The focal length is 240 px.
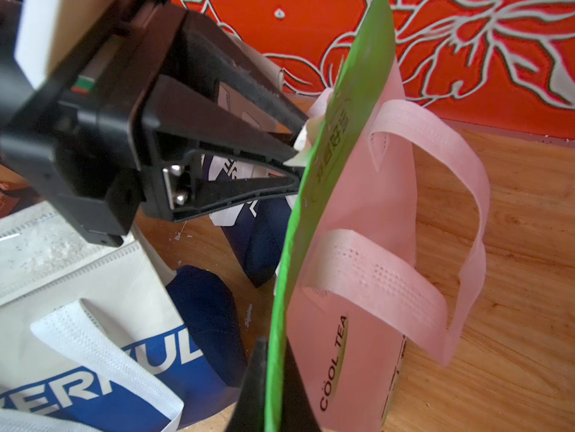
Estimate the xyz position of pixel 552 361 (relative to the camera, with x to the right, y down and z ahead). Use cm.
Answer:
(28.4, 14.6, 28.3)

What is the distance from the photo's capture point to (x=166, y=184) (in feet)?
0.33

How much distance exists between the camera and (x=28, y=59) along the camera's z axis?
7.5 centimetres

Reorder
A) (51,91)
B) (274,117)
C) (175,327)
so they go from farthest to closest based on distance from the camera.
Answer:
(175,327) → (274,117) → (51,91)

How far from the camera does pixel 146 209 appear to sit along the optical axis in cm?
11.7

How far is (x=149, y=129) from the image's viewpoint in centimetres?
7.7

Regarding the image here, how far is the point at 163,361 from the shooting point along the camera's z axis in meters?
0.16

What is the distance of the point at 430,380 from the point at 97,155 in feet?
1.17

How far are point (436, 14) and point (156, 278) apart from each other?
0.48 meters

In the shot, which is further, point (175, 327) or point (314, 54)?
point (314, 54)

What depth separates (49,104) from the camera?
7.1 cm

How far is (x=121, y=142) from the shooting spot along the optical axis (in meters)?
0.08

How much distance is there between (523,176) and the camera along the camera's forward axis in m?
0.39

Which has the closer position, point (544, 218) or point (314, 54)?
point (544, 218)

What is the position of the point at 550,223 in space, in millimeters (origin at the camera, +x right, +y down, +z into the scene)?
(355, 9, 352)

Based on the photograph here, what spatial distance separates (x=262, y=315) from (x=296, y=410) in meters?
0.28

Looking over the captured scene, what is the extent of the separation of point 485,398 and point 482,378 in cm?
1.7

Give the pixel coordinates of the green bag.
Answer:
(307, 224)
